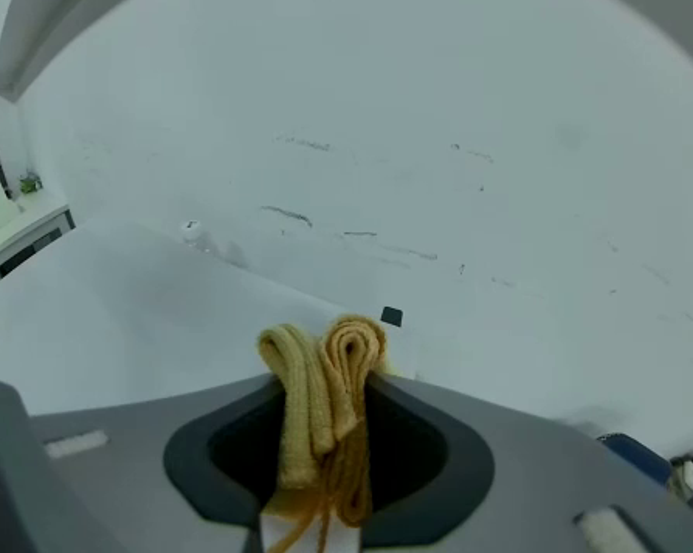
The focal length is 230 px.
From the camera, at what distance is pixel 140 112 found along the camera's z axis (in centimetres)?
26.8

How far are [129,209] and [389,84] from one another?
2.071 ft

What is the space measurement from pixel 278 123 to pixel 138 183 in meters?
0.384

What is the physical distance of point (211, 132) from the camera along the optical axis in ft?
0.863

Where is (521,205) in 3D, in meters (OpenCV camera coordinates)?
(0.185, -0.072, 0.210)

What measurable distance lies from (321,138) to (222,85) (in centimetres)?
15.6

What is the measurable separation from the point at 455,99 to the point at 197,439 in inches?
10.99

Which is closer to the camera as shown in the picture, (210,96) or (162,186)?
(210,96)

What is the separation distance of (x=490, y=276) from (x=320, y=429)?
0.273 m

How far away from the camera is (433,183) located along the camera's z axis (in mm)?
229

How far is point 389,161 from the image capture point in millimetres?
229

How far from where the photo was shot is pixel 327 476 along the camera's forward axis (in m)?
0.074

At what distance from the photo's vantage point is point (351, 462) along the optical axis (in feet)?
0.259

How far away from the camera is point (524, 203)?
0.208 metres

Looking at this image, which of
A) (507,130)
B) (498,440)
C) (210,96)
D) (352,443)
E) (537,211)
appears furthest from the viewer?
(210,96)

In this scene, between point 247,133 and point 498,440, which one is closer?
point 498,440

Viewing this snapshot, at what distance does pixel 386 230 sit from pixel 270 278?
0.731 ft

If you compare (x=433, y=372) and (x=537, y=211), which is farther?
(x=433, y=372)

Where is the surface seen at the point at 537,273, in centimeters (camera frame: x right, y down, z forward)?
(23.3, -0.1, 24.4)

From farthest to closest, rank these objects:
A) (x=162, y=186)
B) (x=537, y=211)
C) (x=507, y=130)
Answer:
(x=162, y=186), (x=537, y=211), (x=507, y=130)

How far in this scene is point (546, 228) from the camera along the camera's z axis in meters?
0.213

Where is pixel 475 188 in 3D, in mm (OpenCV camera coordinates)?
(134, -90, 218)

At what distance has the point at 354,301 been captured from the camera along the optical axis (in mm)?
362
